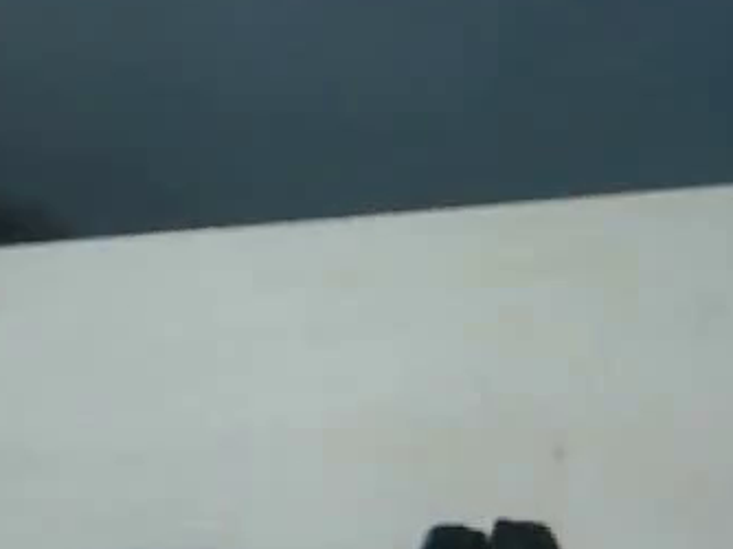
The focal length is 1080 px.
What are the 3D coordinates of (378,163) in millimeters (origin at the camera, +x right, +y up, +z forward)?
(11, 98, 963)

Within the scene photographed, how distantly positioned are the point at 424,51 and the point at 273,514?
0.473 metres

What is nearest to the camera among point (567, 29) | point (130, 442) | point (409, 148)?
point (130, 442)

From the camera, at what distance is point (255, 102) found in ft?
3.046

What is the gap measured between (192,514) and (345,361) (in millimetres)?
109

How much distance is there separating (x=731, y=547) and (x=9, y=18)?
0.713 metres

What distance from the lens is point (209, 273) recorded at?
64.4 centimetres

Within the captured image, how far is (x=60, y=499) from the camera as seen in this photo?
1.792 feet

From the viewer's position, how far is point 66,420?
58.4 cm

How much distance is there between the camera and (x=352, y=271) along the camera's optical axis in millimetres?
616

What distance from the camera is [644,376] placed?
511 millimetres

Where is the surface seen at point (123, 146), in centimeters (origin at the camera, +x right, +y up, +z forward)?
(-21.0, 11.2, 98.9)

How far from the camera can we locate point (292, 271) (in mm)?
629

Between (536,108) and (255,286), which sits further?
(536,108)

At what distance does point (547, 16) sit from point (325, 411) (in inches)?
16.76

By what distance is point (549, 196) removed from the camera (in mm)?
969

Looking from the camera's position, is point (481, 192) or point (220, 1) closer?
point (220, 1)

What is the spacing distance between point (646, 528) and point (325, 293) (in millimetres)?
233

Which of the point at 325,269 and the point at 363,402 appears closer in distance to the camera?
the point at 363,402

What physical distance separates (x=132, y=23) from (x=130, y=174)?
0.166 meters

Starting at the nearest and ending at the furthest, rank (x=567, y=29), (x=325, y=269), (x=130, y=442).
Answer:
1. (x=130, y=442)
2. (x=325, y=269)
3. (x=567, y=29)

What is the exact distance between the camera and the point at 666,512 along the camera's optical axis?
1.494ft

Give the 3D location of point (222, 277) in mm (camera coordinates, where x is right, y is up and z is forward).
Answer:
(-82, -2, 638)
